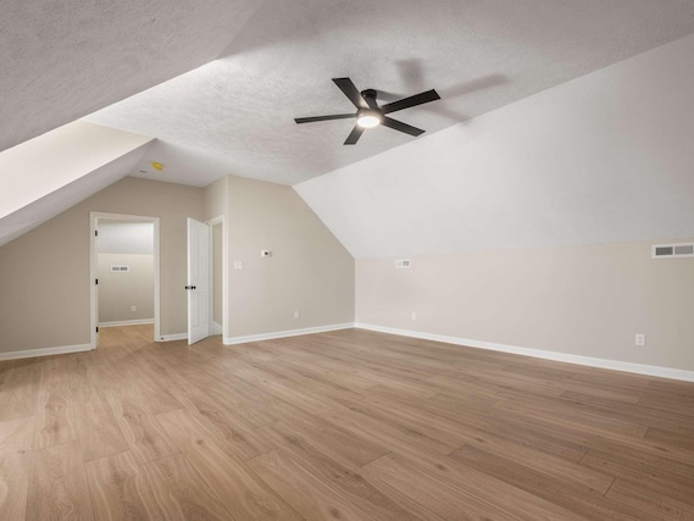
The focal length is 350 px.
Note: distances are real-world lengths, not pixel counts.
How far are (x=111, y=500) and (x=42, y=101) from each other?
6.63 ft

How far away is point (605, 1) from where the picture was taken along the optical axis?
209 centimetres

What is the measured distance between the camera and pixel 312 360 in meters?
4.68

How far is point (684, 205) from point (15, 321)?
27.4ft

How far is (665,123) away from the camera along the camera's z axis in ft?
9.51

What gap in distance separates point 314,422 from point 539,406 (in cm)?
194

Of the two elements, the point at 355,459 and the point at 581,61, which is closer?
the point at 355,459

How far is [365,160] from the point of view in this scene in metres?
5.14

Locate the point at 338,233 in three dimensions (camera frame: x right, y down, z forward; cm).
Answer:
(-16, -55, 714)

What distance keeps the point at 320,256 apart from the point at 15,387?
4.60 m

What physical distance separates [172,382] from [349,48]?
3680 millimetres

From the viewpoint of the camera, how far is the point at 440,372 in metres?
4.02

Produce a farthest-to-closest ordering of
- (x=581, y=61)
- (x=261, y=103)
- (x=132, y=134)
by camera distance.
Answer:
(x=132, y=134)
(x=261, y=103)
(x=581, y=61)

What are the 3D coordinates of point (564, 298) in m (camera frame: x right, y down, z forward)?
(2.86, 0.50, 4.45)

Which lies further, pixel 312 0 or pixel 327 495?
pixel 312 0

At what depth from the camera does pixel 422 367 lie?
424 centimetres

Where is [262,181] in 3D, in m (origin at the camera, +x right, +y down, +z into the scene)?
(-1.48, -1.41, 6.22)

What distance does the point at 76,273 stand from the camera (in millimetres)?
5496

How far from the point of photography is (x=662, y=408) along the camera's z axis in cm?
283

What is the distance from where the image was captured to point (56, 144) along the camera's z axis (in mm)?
3279

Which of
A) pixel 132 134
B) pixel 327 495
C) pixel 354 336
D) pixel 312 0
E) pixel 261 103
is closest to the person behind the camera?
pixel 327 495

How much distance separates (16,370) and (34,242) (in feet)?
6.10

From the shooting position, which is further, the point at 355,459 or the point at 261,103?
the point at 261,103
